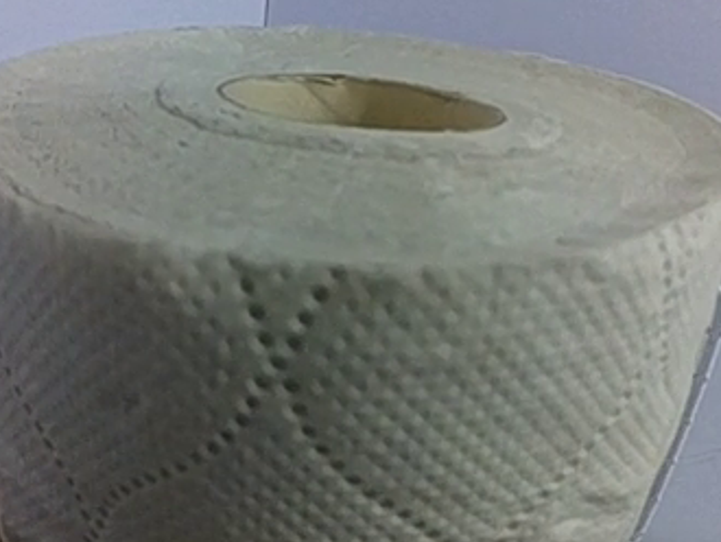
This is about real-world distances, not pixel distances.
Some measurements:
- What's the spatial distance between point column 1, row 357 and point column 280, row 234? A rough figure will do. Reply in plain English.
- The actual distance between point column 1, row 357 and point column 280, row 234 is close to 0.03 m.
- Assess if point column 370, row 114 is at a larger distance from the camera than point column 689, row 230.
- yes
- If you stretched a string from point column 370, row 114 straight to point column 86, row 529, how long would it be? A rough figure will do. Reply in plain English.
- The Euclidean distance from point column 370, row 114 to point column 86, row 529 measures 0.06 m.
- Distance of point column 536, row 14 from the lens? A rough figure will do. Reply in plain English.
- Looking through the camera, point column 536, row 14 is about 0.60 m away.
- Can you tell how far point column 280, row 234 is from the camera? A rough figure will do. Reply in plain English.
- Point column 280, row 234 is at a depth of 0.05 m.
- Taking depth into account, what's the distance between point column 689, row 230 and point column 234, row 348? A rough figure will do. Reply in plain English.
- A string stretched from point column 689, row 230 to point column 234, row 348 would measure 0.04 m.
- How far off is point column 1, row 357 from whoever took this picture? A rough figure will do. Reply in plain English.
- The distance between the lens and point column 1, row 357 is 0.06 m.
